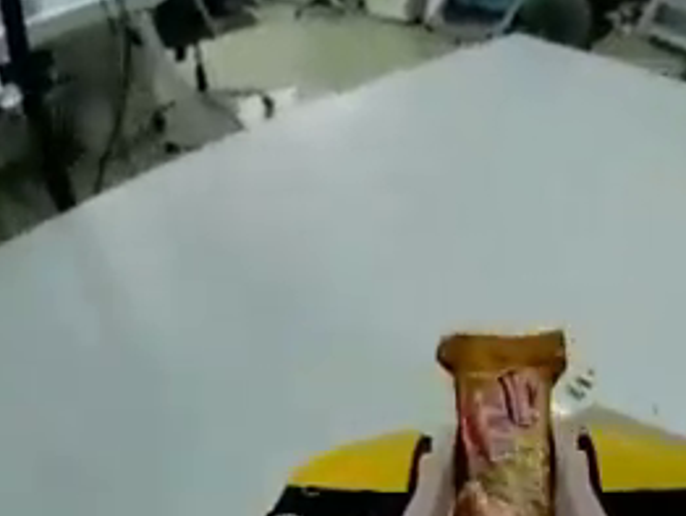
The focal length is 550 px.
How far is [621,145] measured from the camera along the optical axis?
0.518 meters

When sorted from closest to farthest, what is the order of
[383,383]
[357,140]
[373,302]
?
[383,383]
[373,302]
[357,140]

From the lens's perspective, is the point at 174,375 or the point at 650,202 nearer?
the point at 174,375

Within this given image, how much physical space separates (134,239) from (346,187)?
22.2 cm

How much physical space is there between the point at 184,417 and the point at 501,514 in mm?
295

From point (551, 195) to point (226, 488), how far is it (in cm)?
36.5

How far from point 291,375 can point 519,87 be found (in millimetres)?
498

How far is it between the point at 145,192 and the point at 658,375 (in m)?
0.537

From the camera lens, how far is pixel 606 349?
0.331 metres

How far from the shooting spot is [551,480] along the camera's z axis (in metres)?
0.103

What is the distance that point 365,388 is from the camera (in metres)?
0.351

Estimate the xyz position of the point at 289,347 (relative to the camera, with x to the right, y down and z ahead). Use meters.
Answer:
(-0.040, 0.063, 0.390)

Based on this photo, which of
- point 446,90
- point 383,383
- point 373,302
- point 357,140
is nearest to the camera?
point 383,383

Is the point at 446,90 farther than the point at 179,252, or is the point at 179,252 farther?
the point at 446,90

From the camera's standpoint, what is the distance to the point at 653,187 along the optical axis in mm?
451

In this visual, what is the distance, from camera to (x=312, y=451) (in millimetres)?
322

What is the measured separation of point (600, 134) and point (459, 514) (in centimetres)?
54.2

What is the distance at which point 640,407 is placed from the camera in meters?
0.291

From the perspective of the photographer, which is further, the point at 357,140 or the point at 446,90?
the point at 446,90

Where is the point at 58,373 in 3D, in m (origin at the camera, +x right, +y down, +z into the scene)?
(-0.236, 0.098, 0.402)

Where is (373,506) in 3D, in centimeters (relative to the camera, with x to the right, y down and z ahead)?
(0.3, 4.2, 8.6)

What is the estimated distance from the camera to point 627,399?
0.298 meters

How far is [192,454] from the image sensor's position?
1.090 ft
